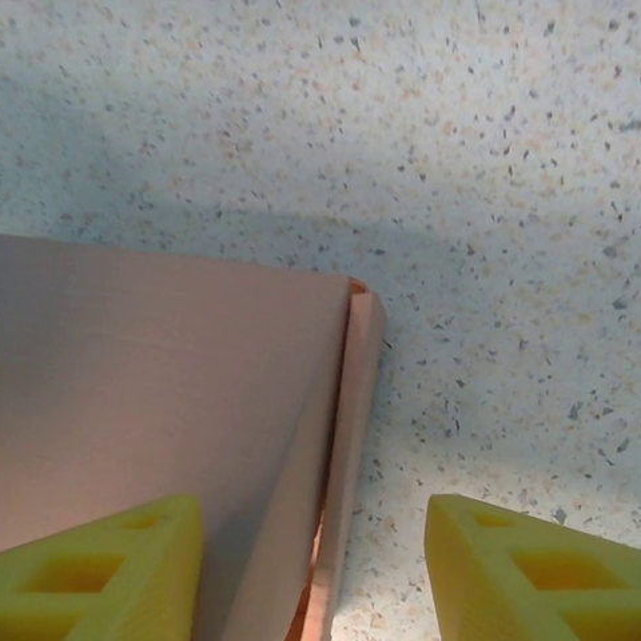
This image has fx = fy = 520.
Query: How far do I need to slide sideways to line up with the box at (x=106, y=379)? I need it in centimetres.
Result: left by 5.0
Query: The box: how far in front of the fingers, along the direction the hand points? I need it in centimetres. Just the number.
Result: 4.0
